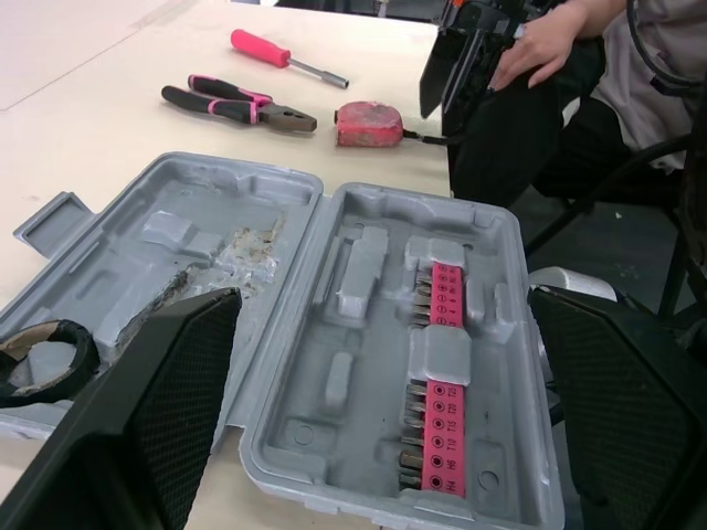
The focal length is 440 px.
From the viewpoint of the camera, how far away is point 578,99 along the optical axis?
0.813m

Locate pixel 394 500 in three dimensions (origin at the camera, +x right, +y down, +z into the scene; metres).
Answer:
(0.014, 0.082, 0.150)

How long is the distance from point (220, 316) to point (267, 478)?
9.4cm

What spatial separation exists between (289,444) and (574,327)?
0.127 m

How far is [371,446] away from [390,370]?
0.038m

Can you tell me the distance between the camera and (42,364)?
0.193 meters

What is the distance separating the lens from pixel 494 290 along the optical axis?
9.40 inches

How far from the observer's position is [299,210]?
27.3 cm

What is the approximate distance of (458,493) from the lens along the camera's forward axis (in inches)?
6.18

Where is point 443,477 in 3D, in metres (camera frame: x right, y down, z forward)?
(0.033, 0.079, 0.160)

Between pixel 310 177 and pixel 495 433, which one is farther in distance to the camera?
pixel 310 177

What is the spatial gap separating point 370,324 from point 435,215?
0.323 feet

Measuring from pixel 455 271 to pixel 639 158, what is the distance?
2.744 feet

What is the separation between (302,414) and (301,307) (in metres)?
0.052

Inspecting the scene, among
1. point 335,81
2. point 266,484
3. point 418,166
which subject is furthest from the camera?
point 335,81

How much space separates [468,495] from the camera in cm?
16.4

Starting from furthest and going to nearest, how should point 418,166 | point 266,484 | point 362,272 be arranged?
1. point 418,166
2. point 362,272
3. point 266,484

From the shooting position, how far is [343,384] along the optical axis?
0.633 feet

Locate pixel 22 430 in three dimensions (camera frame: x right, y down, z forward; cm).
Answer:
(-13.0, 6.5, 17.0)

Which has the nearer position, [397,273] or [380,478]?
[380,478]

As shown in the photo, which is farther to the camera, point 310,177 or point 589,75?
point 589,75

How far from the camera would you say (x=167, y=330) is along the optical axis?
70 mm

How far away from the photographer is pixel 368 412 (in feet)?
0.619
